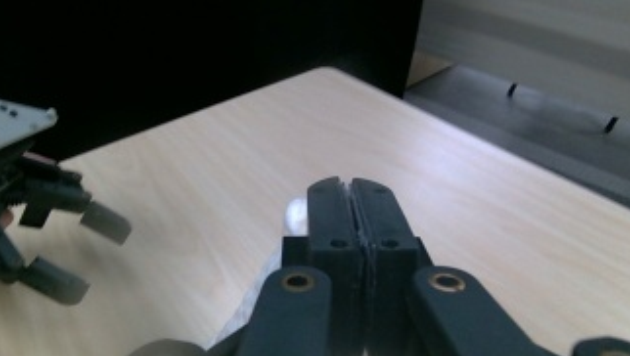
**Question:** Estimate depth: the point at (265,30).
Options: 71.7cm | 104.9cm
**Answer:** 104.9cm

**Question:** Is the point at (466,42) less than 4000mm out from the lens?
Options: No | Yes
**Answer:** Yes

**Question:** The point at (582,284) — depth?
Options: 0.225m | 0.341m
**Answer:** 0.341m

